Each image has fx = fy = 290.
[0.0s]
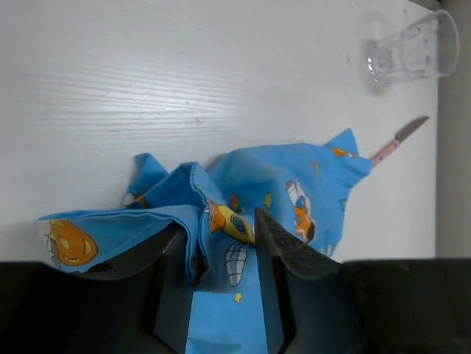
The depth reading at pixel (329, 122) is 15.4 inches.
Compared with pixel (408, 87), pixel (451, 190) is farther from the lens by 3.9 inches.
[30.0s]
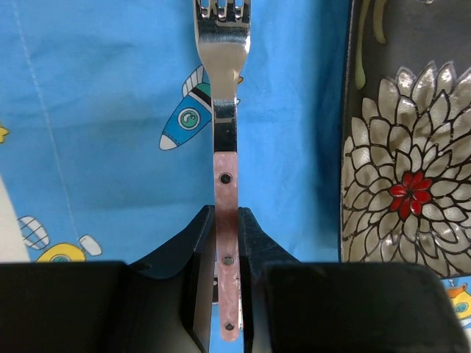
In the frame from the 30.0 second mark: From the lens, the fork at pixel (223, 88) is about 5.0 inches away.
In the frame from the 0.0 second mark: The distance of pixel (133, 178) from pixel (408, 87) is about 19.2 inches.
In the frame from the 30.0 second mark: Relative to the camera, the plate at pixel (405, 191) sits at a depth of 6.6 inches.
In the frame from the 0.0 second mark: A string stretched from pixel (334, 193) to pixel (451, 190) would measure 14.8 inches.
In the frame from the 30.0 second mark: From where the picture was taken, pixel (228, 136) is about 5.1 inches away.
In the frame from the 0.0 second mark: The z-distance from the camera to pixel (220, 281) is 5.4 inches.
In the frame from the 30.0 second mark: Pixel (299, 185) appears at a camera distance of 6.7 inches.
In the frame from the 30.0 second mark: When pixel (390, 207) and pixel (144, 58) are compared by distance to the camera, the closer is pixel (144, 58).
